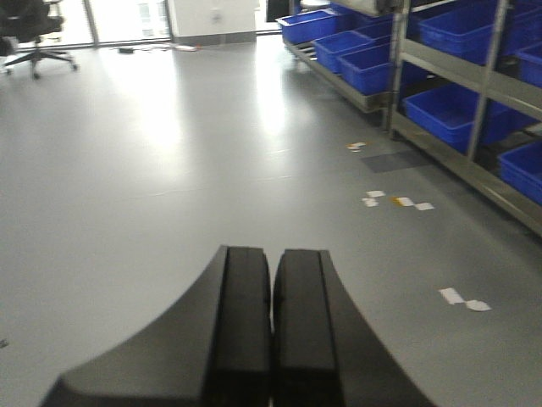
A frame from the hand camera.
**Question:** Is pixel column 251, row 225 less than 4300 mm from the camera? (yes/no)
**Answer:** Yes.

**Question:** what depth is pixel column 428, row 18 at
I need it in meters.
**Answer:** Looks like 2.113 m.

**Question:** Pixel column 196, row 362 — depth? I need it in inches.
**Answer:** Roughly 2.8 in.

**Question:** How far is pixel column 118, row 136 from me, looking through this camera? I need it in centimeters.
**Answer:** Depth: 254.6 cm.

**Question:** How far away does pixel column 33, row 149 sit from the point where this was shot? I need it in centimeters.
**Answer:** That's 241.9 cm.

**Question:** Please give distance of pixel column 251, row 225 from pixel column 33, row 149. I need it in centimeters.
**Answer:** I'd say 148.0 cm.

